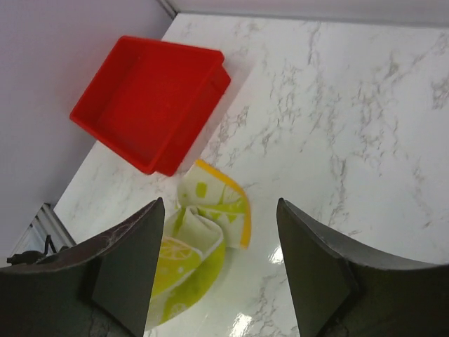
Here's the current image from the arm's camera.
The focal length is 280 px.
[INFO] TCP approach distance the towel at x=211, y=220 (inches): 6.4
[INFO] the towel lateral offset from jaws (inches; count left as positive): 0.7
